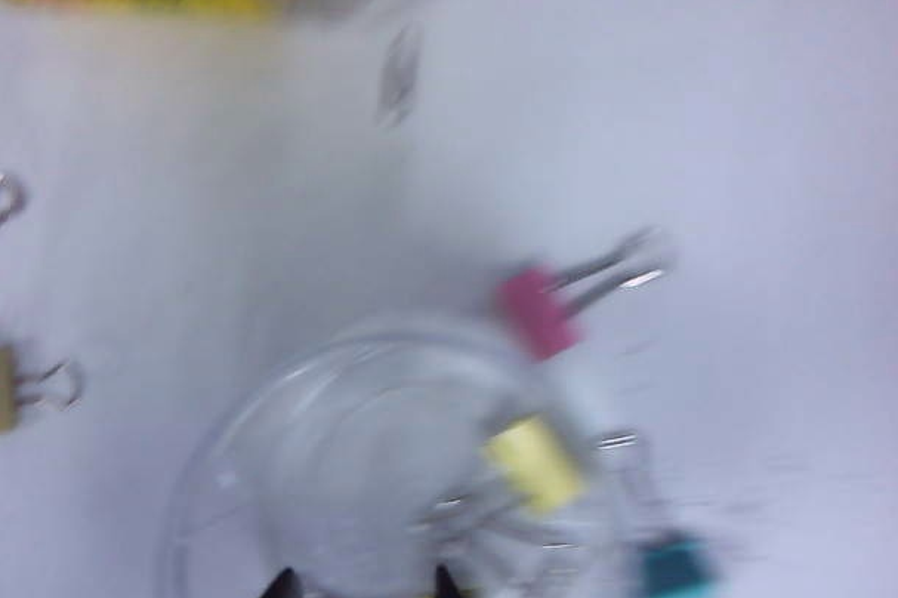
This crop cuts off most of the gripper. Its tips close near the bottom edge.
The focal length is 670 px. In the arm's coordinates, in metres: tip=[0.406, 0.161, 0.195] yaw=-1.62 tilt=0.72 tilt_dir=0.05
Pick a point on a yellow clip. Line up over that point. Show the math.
Yellow clip: pixel (539, 467)
Going straight down, the gripper lands at: (436, 498)
Error right in the image ≈ 0.031 m
Error up in the image ≈ 0.011 m
Image right, in the arm's axes = (cos(yaw), sin(yaw)) = (cos(-1.62), sin(-1.62)) = (-0.049, -0.999)
Image up, in the arm's axes = (-sin(yaw), cos(yaw)) = (0.999, -0.049)
Move = error right * image right + error up * image up = 0.031 * (-0.049, -0.999) + 0.011 * (0.999, -0.049) = (0.009, -0.032) m
Goal = tip + move = (0.406, 0.161) + (0.009, -0.032) = (0.415, 0.129) m
Length of the move = sqrt(0.009^2 + (-0.032)^2) = 0.033 m
Lined up before the move (within 0.02 m)? 0.033 >= 0.02, so no
